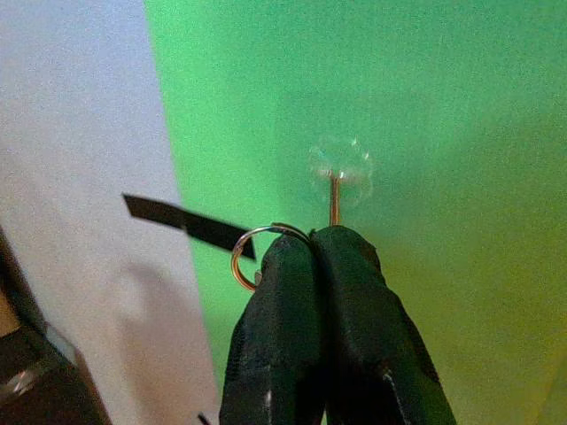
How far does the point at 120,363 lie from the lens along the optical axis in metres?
0.38

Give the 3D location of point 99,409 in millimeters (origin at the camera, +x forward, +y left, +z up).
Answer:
(546, 281, -307)

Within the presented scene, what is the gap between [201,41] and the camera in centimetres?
13.7

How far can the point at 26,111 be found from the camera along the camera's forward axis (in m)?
0.28

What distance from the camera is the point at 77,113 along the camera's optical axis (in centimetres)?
22.7

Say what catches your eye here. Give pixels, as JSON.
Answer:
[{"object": "key ring", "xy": [252, 255]}]

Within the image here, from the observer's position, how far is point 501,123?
0.09m

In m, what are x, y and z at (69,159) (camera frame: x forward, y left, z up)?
(0.262, 0.157, 0.036)

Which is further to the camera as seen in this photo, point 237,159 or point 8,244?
point 8,244

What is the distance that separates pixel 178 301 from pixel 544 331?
19.8 cm

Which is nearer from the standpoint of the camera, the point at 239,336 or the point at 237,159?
the point at 239,336

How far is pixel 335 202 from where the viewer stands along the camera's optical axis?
0.401 feet

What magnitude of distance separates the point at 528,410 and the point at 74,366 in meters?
0.58

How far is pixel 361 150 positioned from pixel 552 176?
4.9 centimetres

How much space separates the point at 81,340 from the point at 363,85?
1.634 feet

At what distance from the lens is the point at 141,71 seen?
0.551 ft

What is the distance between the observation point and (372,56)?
10.0 centimetres

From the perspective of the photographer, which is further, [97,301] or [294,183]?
[97,301]
